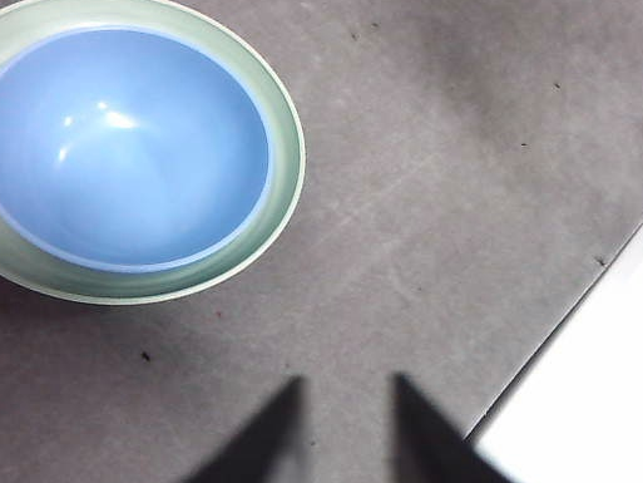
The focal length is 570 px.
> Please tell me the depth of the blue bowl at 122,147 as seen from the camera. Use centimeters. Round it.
I'd say 34 centimeters.
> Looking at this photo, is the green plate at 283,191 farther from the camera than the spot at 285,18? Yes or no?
no
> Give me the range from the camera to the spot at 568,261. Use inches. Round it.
Maybe 16 inches.
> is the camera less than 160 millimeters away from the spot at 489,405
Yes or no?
no
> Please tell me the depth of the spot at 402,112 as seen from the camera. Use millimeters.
Depth: 416 millimeters.
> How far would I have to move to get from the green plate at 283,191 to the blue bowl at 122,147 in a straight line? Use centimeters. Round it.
Looks like 10 centimeters.
